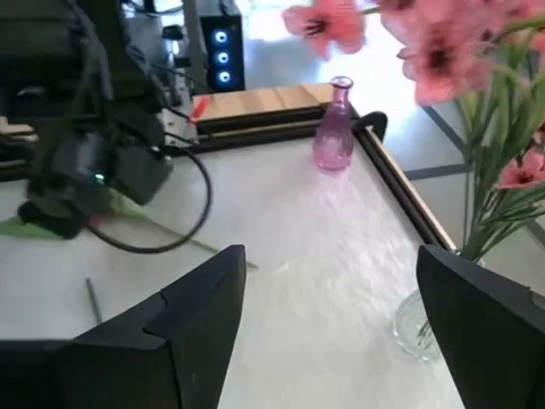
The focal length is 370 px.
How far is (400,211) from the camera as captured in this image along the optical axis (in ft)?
1.832

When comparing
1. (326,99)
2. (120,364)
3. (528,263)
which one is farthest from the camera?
(528,263)

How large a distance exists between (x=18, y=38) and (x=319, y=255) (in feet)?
1.258

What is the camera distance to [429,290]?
0.311 ft

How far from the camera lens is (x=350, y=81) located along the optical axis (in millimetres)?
537

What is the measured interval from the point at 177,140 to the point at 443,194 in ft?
4.826

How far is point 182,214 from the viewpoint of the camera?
55.4cm

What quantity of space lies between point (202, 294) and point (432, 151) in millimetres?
2109

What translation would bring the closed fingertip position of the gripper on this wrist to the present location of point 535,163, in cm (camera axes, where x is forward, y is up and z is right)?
(8.0, 4.0, 12.3)

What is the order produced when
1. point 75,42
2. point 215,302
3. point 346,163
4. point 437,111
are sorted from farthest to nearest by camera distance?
point 437,111
point 346,163
point 75,42
point 215,302

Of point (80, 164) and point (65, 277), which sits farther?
point (65, 277)

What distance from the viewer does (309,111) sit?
2.336ft

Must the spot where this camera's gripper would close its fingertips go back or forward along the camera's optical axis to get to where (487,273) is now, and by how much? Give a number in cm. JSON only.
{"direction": "back", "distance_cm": 2.6}

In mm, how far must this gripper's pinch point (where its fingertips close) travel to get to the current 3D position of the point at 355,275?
389

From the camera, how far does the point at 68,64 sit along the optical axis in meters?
0.306

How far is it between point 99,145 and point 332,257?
308 mm

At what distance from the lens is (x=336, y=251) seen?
50.5 centimetres

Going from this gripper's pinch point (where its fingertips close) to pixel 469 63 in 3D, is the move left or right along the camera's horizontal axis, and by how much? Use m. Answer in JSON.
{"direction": "right", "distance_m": 0.073}

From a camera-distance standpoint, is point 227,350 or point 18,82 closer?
point 227,350

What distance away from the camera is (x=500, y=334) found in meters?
0.067

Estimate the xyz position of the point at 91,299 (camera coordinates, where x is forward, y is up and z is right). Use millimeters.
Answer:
(459, -113, -214)

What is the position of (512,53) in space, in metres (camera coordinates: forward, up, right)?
(0.170, 0.075, 0.119)

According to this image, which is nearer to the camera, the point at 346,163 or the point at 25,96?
the point at 25,96

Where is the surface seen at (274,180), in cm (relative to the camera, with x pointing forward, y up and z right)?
(60.5, 4.0, 0.4)

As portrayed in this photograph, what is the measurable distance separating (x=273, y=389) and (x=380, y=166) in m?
0.395

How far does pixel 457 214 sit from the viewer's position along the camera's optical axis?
5.355 feet

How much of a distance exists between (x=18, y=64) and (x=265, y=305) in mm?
333
